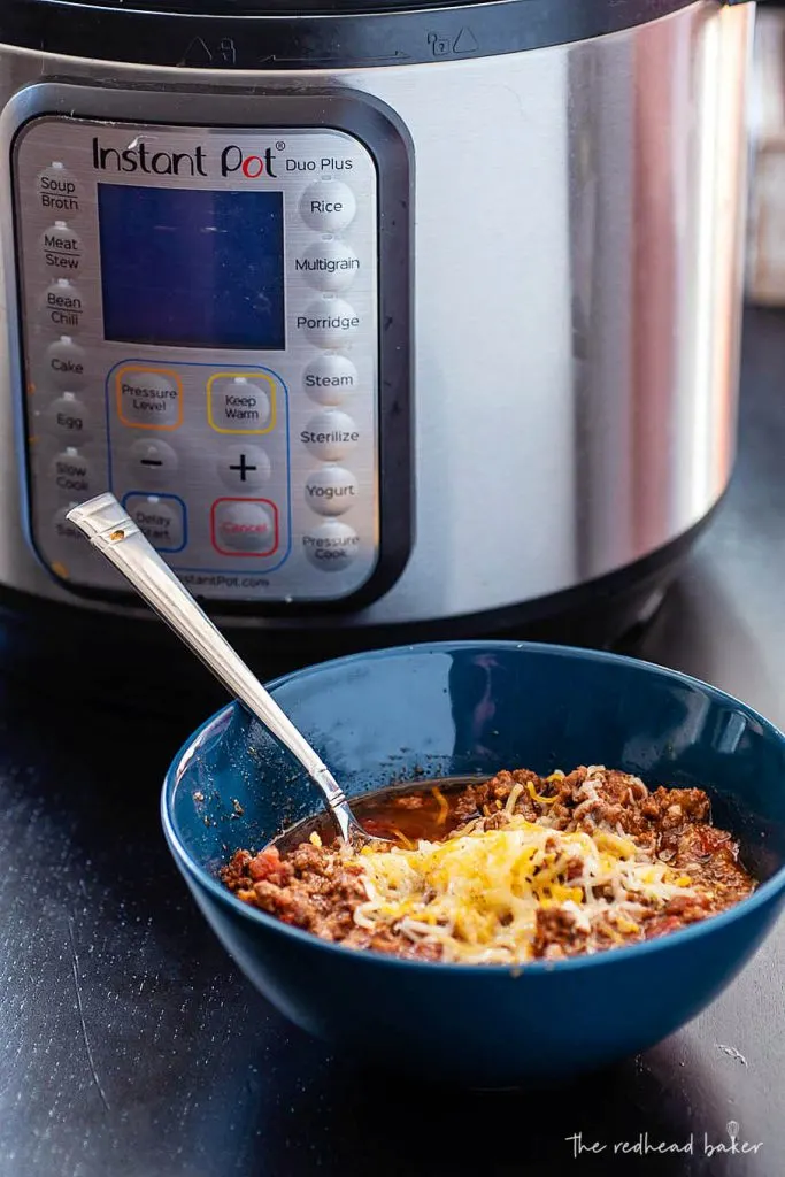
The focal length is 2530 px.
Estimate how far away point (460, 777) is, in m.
0.752
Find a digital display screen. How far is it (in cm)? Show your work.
Location: (192, 266)
Endpoints: (100, 238), (282, 294)
Apparent span = √((282 − 100)² + (294 − 238)²) = 190 px
True span ≈ 5.6 cm
Depth = focal length × true span / apparent span = 2530 × 5.6 / 190 = 74.6 cm
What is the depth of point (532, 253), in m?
0.762
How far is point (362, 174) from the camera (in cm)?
73.5
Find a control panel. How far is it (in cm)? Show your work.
Location: (202, 351)
Endpoints: (149, 125), (262, 598)
Apparent span = √((262 − 149)² + (598 − 125)²) = 486 px
True span ≈ 14.5 cm
Depth = focal length × true span / apparent span = 2530 × 14.5 / 486 = 75.5 cm
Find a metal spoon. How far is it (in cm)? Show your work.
Location: (204, 638)
Endpoints: (87, 500), (374, 839)
Apparent span = √((374 − 87)² + (839 − 500)²) = 444 px
True span ≈ 13.0 cm
Depth = focal length × true span / apparent span = 2530 × 13.0 / 444 = 74.1 cm
